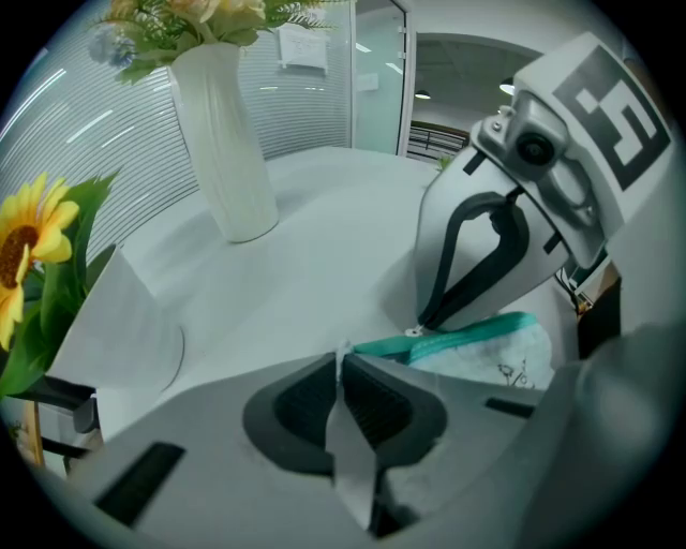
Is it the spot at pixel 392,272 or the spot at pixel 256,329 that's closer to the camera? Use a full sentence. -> Of the two, the spot at pixel 392,272 and the spot at pixel 256,329, the one nearest the camera is the spot at pixel 256,329.
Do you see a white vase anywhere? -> yes
